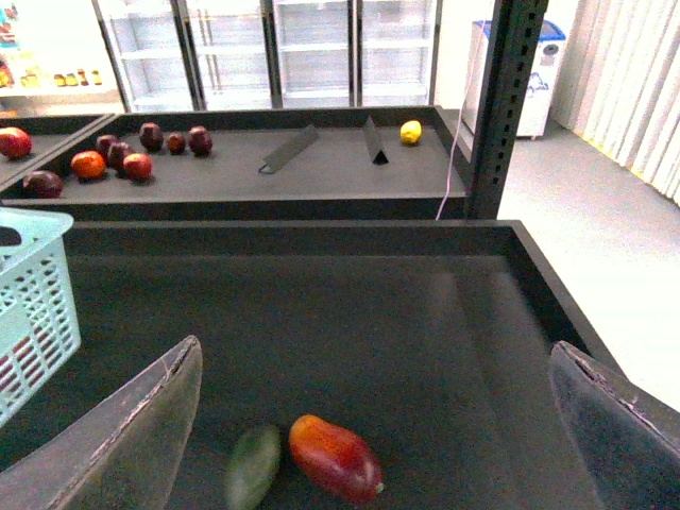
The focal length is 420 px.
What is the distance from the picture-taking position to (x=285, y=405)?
0.55 m

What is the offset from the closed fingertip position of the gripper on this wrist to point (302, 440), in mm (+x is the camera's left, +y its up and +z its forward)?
(50, -177, 367)

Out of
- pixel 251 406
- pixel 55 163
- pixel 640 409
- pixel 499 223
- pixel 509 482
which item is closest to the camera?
pixel 640 409

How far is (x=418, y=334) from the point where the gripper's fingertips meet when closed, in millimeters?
585

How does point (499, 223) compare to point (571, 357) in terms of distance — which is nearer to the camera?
point (571, 357)

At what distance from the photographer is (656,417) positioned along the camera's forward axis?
72 millimetres

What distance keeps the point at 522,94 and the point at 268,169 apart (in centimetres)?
72.6

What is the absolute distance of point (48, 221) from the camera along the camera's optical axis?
52.7cm

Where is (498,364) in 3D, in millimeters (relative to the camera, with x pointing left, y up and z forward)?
(-230, -152, 611)

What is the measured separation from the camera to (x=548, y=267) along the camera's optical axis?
27.80 inches

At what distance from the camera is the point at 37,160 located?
113.6 cm

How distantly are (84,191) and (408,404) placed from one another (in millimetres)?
1034

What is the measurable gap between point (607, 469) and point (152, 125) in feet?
4.96

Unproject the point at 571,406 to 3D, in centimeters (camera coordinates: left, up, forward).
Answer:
(-5.0, -3.2, 9.1)

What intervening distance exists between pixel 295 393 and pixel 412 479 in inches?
7.22

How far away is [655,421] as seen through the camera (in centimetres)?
7.1

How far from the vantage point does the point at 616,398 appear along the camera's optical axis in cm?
7.7

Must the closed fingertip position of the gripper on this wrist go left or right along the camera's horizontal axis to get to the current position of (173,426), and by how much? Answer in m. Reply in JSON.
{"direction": "left", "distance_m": 0.041}

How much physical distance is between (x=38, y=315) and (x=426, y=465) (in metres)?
0.50

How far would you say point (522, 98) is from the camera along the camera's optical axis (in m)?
0.70

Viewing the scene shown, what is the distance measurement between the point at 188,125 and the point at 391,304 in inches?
45.83

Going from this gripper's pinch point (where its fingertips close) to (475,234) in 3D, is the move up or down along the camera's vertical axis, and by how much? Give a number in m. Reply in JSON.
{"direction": "up", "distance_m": 0.073}

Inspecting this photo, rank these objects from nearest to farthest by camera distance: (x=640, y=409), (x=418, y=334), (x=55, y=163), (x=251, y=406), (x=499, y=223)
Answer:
(x=640, y=409) → (x=251, y=406) → (x=418, y=334) → (x=499, y=223) → (x=55, y=163)

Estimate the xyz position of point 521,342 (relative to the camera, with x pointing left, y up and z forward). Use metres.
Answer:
(-0.278, -0.127, 0.647)

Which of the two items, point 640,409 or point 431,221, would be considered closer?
point 640,409

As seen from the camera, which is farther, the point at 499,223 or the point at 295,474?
the point at 499,223

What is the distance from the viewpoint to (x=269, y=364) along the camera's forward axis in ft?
2.01
